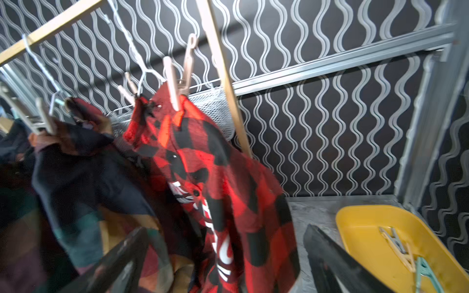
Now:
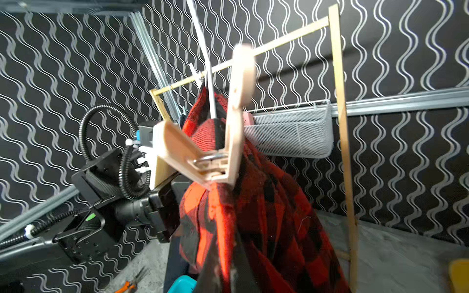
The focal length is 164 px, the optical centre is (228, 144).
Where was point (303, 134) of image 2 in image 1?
hidden
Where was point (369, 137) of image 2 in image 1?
[267, 115]
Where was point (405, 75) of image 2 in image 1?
[283, 49]
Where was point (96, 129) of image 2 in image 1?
out of view
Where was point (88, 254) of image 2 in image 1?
moved
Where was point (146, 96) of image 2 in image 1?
out of view
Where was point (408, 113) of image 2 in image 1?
[291, 87]
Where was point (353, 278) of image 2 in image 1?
hidden
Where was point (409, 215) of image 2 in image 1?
[306, 182]
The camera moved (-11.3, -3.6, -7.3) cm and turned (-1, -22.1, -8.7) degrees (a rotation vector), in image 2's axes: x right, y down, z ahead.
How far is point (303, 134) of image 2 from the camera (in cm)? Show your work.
In image 1: hidden, so can't triangulate
Depth by eye ~ 44.1 cm
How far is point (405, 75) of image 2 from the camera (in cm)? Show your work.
In image 1: (283, 49)
Lens distortion: small, but non-square pixels can throw off triangulation
Depth by eye ~ 38.3 cm
